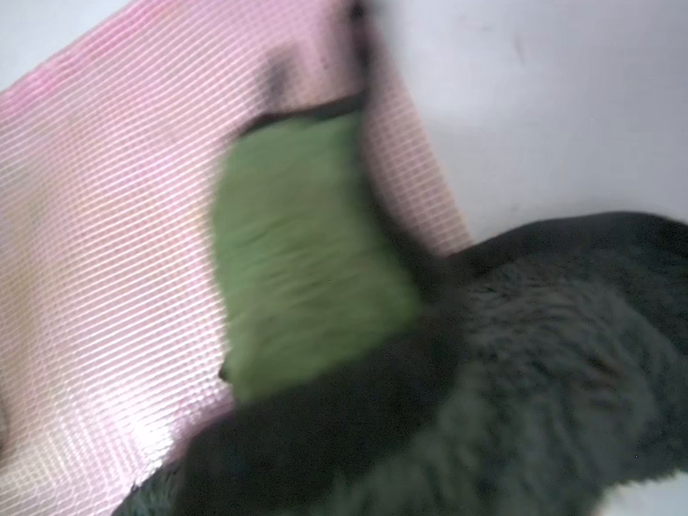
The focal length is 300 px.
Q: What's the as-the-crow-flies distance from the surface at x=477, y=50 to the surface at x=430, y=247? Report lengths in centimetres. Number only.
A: 6.3
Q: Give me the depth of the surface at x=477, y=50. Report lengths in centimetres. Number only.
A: 10.4
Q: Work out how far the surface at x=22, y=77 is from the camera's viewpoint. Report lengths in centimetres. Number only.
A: 11.2
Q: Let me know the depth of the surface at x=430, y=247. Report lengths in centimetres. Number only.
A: 10.2
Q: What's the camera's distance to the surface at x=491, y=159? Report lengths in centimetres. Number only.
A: 10.3
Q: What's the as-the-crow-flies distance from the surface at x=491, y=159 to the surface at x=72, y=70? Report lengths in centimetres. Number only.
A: 16.6
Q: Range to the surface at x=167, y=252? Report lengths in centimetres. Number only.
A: 10.8
